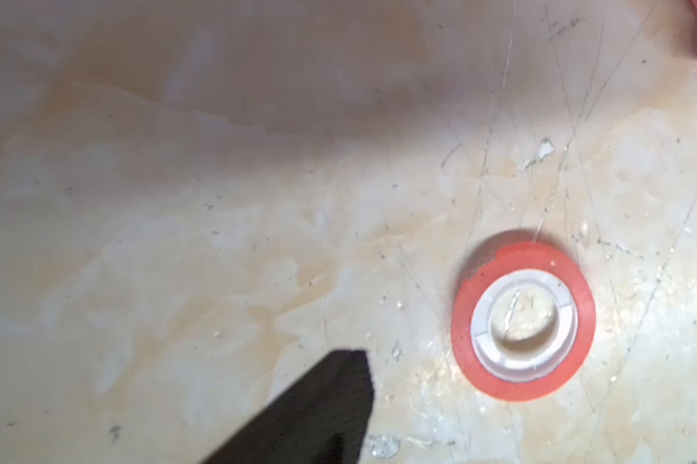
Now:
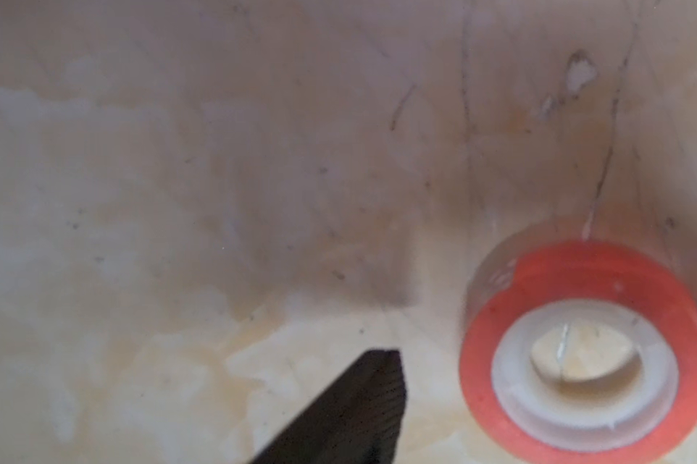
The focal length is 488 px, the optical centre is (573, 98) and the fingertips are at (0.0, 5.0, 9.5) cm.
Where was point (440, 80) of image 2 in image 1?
[474, 143]
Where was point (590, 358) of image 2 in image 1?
[525, 324]
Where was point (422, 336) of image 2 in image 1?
[424, 304]
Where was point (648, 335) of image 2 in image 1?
[564, 297]
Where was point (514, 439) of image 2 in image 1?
[476, 371]
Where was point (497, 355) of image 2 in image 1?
[477, 309]
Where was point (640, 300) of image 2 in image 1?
[563, 274]
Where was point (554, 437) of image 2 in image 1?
[500, 373]
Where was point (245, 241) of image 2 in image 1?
[327, 227]
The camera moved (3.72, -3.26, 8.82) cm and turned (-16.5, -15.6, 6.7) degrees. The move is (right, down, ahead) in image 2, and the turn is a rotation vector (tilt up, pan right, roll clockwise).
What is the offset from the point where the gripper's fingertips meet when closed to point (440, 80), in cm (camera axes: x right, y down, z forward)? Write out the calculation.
Match in image 1: (474, 143)
Lens distortion: small
With the camera's turn undone = (474, 143) rotated by (16.5, 15.6, -6.7) degrees = (606, 4)
Shift in x = 606 − 440 = 166 px
Pixels from centre = 606 − 573 = 33 px
Depth = (focal length × move right − pixels from centre × move ahead) / shift = (488 × 3.72 − 33 × 8.82) / 166 = (1815.36 − 291.06) / 166 = 1524.3 / 166 = 9.2 cm
Right of the camera = (x − centre x) × depth / focal length = (440 − 573) × 9.2 / 488 = -2.5 cm
Down from the camera = (y − centre y) × depth / focal length = (80 − 98) × 9.2 / 488 = -0.3 cm
From the fingertips = (right, down, depth) − fingertips = (-2.5, -0.3, 9.2) − (0.0, 5.0, 9.5) = (-2.5, -5.3, -0.3) cm
Between the fingers? no
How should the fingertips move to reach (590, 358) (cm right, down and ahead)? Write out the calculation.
Match in image 1: (525, 324)
Lens distortion: small
With the camera's turn undone = (525, 324) rotated by (16.5, 15.6, -6.7) degrees = (675, 168)
Shift in y = 168 − 358 = -190 px
Pixels from centre = 168 − 98 = 70 px
Depth = (focal length × move down − pixels from centre × move ahead) / shift = (488 × (-3.26) − 70 × 8.82) / (-190) = (-1590.88 − 617.4) / (-190) = -2208.28 / (-190) = 11.6 cm
Right of the camera ≈ 0.4 cm
Down from the camera ≈ 5.8 cm
From the fingertips = (right, down, depth) − fingertips = (0.4, 5.8, 11.6) − (0.0, 5.0, 9.5) = (0.4, 0.8, 2.1) cm
Between the fingers? no
